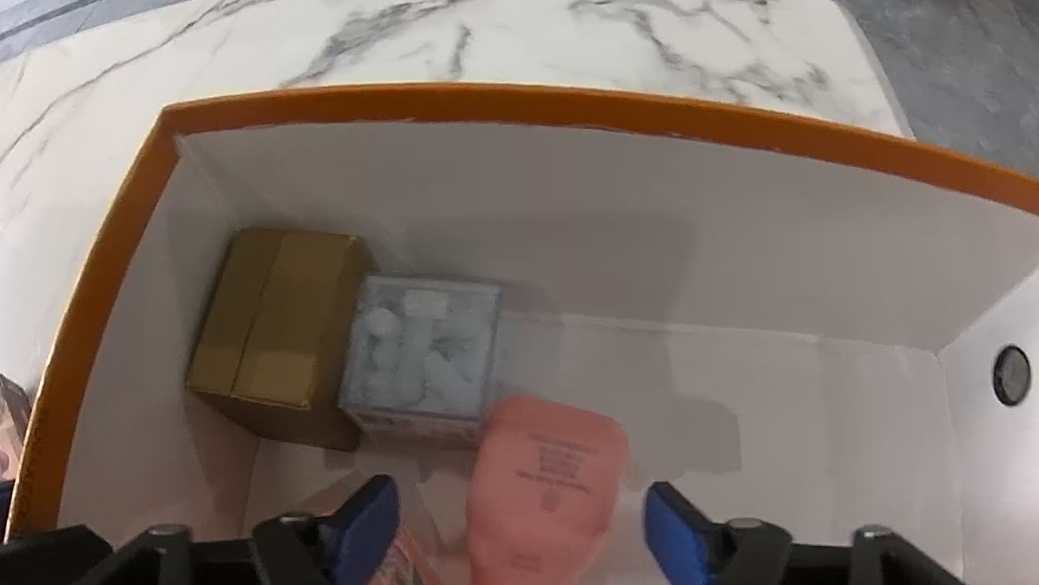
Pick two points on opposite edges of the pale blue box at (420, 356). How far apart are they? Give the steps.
True size ≈ 4.5 cm
Edge pixels: (347, 348), (491, 365)
Apparent size = √((491 − 347)² + (365 − 348)²) = 145 px
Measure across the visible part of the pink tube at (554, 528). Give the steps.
True size ≈ 4.1 cm
Edge pixels: (465, 505), (604, 542)
Apparent size = √((604 − 465)² + (542 − 505)²) = 144 px
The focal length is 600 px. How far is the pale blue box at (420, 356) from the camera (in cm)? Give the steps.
Distance = focal length × true size / apparent size = 600 × 4.5 / 145 = 18.6 cm
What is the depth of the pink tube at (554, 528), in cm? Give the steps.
Distance = focal length × true size / apparent size = 600 × 4.1 / 144 = 17.1 cm
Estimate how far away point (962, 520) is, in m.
0.186
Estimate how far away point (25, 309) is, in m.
0.245
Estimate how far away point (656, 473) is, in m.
0.204
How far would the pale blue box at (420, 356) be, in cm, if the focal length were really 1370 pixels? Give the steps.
Distance = focal length × true size / apparent size = 1370 × 4.5 / 145 = 42.5 cm
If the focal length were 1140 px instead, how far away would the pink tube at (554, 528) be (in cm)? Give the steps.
Distance = focal length × true size / apparent size = 1140 × 4.1 / 144 = 32.5 cm
